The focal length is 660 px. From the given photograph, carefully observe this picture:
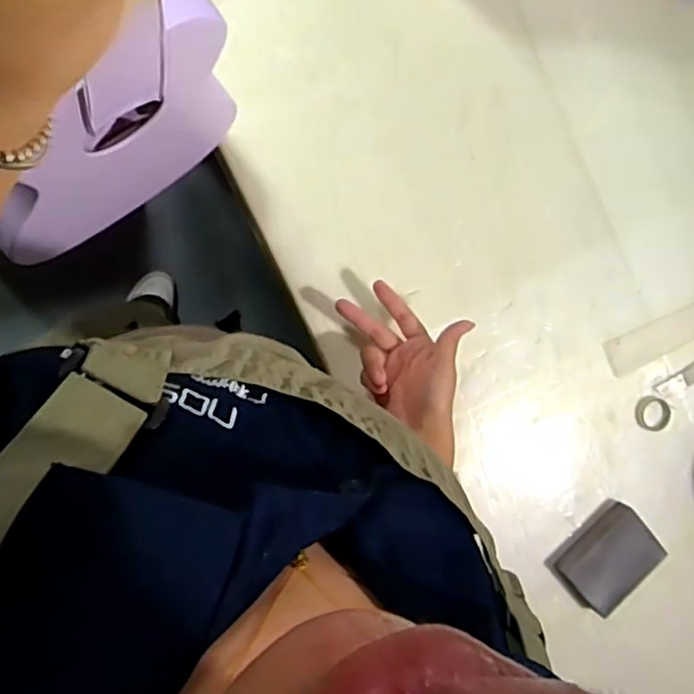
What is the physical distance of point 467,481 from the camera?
0.657 metres

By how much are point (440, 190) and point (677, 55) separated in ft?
0.968

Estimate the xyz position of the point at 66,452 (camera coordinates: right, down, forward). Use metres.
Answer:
(-0.089, 0.033, 0.208)

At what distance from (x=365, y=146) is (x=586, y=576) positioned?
0.478 meters

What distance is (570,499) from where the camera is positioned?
66.9 centimetres

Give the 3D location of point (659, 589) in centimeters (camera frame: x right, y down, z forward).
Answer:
(32.0, 24.8, 67.1)

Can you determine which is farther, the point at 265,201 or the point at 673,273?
the point at 673,273

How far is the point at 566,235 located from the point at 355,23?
0.290 meters

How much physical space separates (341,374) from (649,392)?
0.321 m

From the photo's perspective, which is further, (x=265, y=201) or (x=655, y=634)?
(x=655, y=634)

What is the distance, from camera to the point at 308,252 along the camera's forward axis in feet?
2.027

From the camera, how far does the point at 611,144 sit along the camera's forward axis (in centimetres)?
66.2

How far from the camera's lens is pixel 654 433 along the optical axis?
2.212 ft

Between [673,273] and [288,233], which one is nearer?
[288,233]

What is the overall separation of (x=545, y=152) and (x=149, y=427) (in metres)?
0.539

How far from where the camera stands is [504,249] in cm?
64.6

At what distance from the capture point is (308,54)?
614 mm

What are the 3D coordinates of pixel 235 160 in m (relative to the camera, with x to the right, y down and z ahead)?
(-0.101, -0.170, 0.597)

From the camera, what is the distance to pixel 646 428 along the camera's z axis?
0.672 meters

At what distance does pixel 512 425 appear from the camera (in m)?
0.657

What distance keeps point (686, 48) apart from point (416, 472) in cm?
60.1
